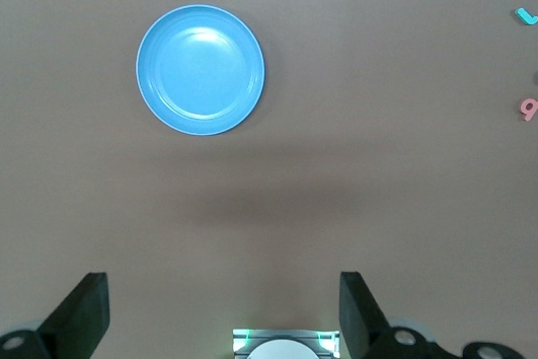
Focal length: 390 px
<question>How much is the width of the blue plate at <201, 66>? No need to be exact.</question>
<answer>20 centimeters.</answer>
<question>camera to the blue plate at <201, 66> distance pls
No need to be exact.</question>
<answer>61 centimeters.</answer>
